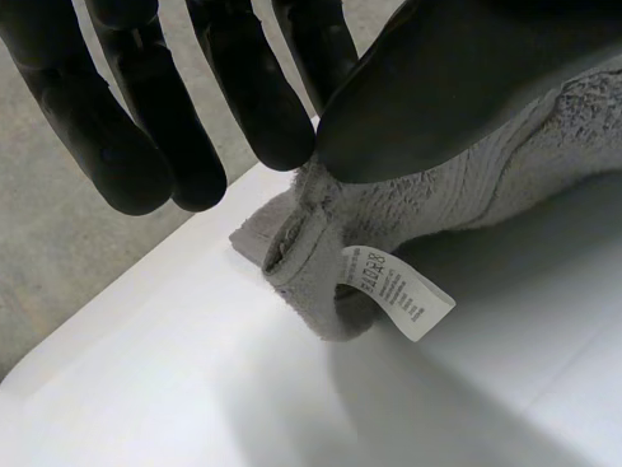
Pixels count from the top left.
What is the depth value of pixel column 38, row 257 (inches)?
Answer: Approximately 23.6 inches
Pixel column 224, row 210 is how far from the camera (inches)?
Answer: Approximately 23.0 inches
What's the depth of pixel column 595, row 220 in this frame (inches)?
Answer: Approximately 8.9 inches
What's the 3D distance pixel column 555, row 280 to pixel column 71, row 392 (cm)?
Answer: Approximately 39.4 centimeters
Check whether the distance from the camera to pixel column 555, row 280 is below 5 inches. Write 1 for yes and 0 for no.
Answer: 0
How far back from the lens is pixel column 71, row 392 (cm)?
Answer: Approximately 42.6 centimeters
